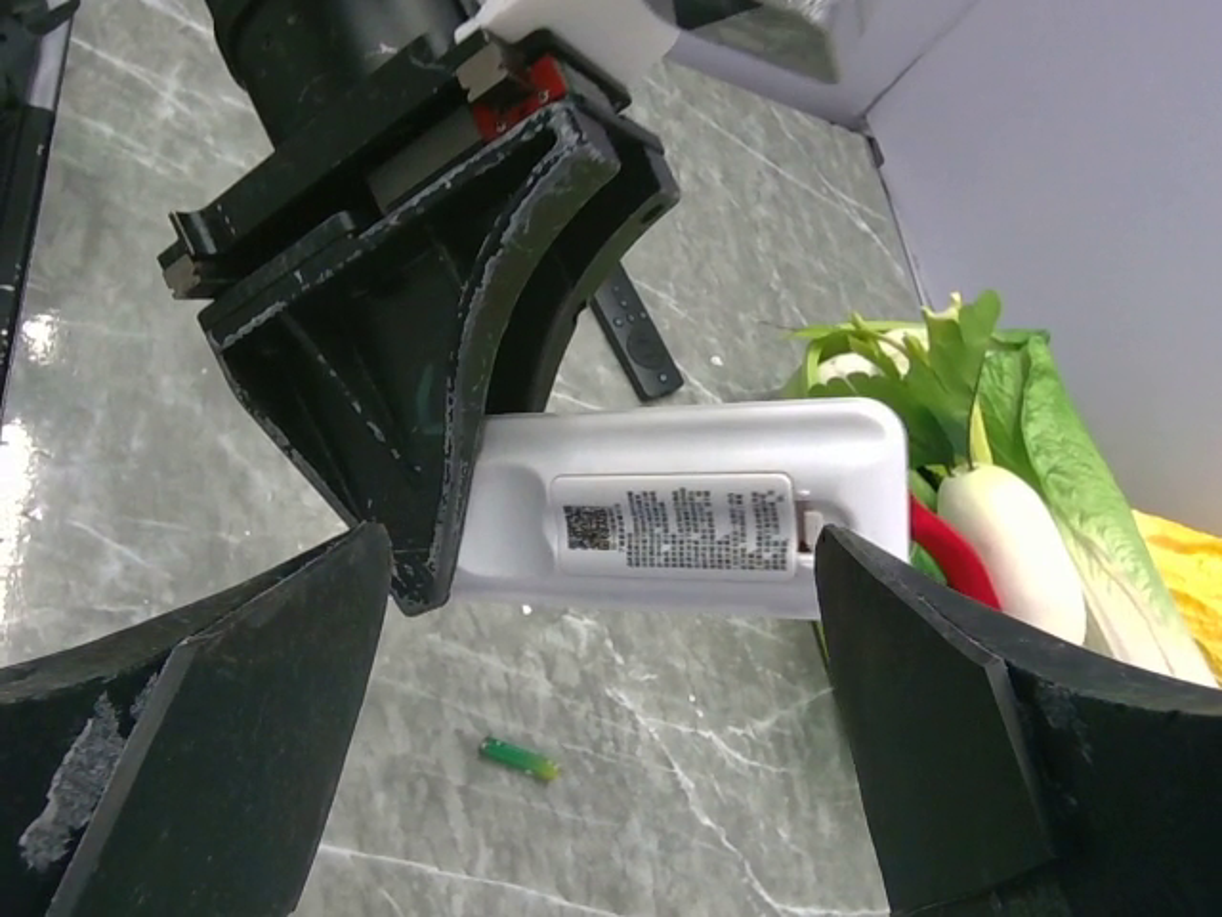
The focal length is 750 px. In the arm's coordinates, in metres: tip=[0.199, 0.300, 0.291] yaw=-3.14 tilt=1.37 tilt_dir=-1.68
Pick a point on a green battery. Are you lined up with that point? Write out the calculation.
Green battery: at (520, 759)
Going straight down, the gripper lands at: (345, 714)
Gap right in the picture: about 0.091 m
Gap up in the picture: about -0.016 m
Picture right, in the arm's axes = (cos(yaw), sin(yaw)) = (cos(-3.14), sin(-3.14)) = (-1.000, -0.002)
Picture up, in the arm's axes = (-sin(yaw), cos(yaw)) = (0.002, -1.000)
Move = gap right * picture right + gap up * picture up = 0.091 * (-1.000, -0.002) + (-0.016) * (0.002, -1.000) = (-0.091, 0.016) m
Target = tip + move = (0.199, 0.300) + (-0.091, 0.016) = (0.108, 0.316) m
Length of the move = sqrt((-0.091)^2 + 0.016^2) = 0.092 m
Lined up (within 0.02 m)? 0.092 >= 0.02, so no
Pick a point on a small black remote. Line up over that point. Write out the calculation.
Small black remote: at (638, 344)
Going straight down, the gripper lands at: (345, 714)
Gap right in the picture: about 0.156 m
Gap up in the picture: about 0.265 m
Picture right, in the arm's axes = (cos(yaw), sin(yaw)) = (cos(-3.14), sin(-3.14)) = (-1.000, -0.002)
Picture up, in the arm's axes = (-sin(yaw), cos(yaw)) = (0.002, -1.000)
Move = gap right * picture right + gap up * picture up = 0.156 * (-1.000, -0.002) + 0.265 * (0.002, -1.000) = (-0.155, -0.265) m
Target = tip + move = (0.199, 0.300) + (-0.155, -0.265) = (0.044, 0.035) m
Length of the move = sqrt((-0.155)^2 + (-0.265)^2) = 0.307 m
Lined up to begin with (within 0.02 m)? 0.307 >= 0.02, so no
